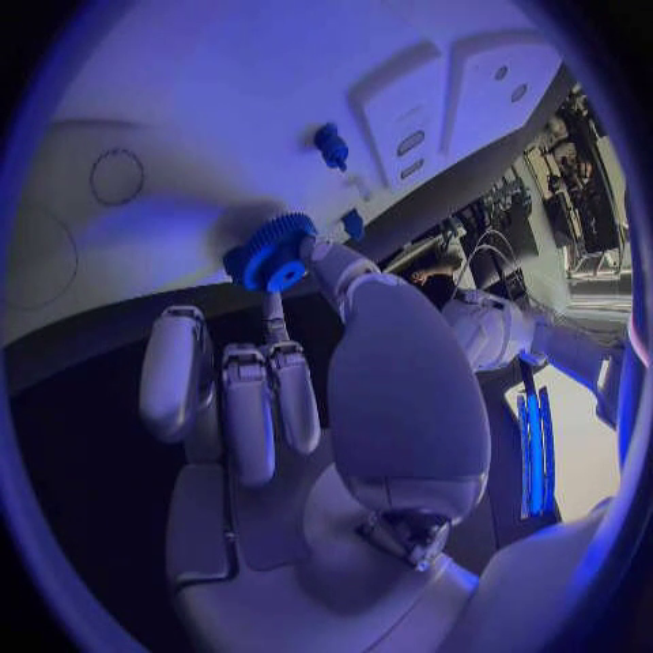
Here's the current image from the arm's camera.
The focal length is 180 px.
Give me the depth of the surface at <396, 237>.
Somewhere near 37.6 centimeters.
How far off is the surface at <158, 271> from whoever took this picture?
9.5 centimeters from the camera.
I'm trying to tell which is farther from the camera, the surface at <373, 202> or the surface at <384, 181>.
The surface at <373, 202> is more distant.
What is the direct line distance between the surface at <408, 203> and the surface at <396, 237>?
Best guess: 15.5 centimeters.
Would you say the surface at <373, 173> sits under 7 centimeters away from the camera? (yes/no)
no
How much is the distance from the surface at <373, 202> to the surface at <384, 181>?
Roughly 3.2 centimeters in a straight line.
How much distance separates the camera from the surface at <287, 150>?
Approximately 8.0 centimeters.
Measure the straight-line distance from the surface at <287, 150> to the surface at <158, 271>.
Best guess: 10.4 centimeters.
